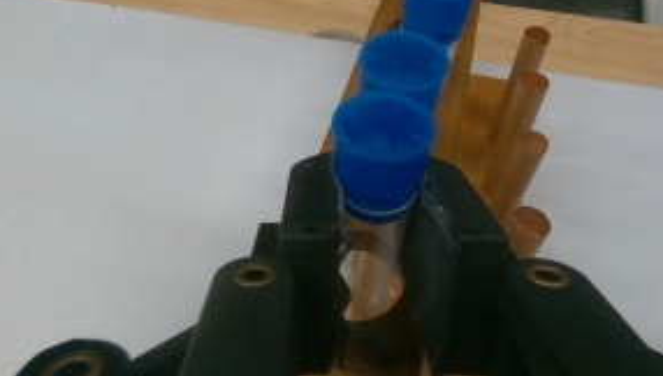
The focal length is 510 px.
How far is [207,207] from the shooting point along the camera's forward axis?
0.228 meters

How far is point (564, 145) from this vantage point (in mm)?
247

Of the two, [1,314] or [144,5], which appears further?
[144,5]

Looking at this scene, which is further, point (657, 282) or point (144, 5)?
point (144, 5)

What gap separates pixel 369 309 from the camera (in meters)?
0.089

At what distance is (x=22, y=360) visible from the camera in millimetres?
186

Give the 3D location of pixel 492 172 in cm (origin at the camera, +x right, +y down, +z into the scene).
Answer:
(6.3, -0.6, 19.8)

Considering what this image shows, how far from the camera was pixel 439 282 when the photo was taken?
0.078 metres

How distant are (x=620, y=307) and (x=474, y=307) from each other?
0.491 feet

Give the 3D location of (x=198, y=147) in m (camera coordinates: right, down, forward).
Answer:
(-0.067, -0.021, 0.252)

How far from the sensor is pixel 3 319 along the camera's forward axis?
196 millimetres

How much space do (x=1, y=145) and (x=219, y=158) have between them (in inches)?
4.62

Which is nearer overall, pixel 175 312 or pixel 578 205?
pixel 175 312

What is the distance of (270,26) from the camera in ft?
1.158

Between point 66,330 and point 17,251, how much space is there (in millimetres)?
49

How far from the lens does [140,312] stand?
19.7 centimetres

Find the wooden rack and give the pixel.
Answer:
(513, 126)

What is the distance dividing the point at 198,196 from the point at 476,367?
176 mm
